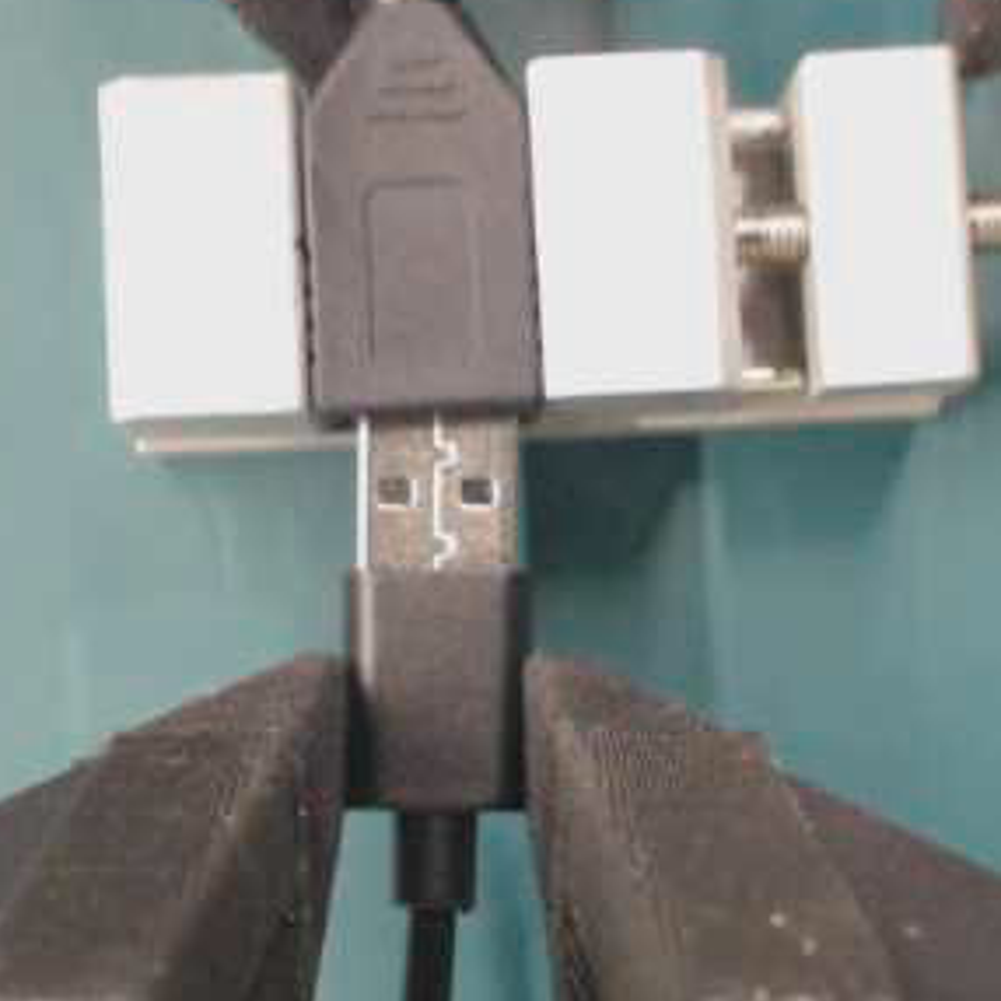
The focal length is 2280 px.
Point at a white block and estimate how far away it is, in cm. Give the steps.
Pixel: (201, 148)
Edges: (198, 79), (209, 426)
Size in pixels = √((209 − 198)² + (426 − 79)²) = 347 px
Actual size ≈ 2.4 cm
Depth = focal length × actual size ÷ size in pixels = 2280 × 2.4 ÷ 347 = 15.8 cm
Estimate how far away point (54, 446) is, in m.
0.186
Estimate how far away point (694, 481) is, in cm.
18.9
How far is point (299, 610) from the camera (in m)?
0.185
